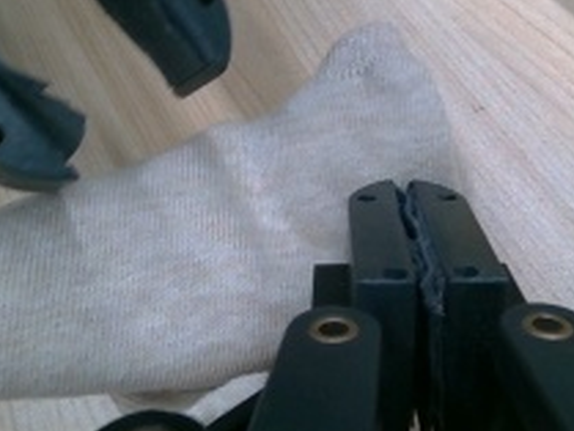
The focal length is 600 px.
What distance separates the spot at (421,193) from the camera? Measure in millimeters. 87 mm from the camera.
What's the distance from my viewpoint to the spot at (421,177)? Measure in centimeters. The camera is 9.3 cm from the spot at (421,177).
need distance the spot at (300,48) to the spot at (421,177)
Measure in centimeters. I get 8.3 cm.
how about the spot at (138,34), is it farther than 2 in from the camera yes
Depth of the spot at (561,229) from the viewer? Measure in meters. The spot at (561,229) sits about 0.128 m away.
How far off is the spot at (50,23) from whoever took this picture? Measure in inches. About 7.2 in from the camera.
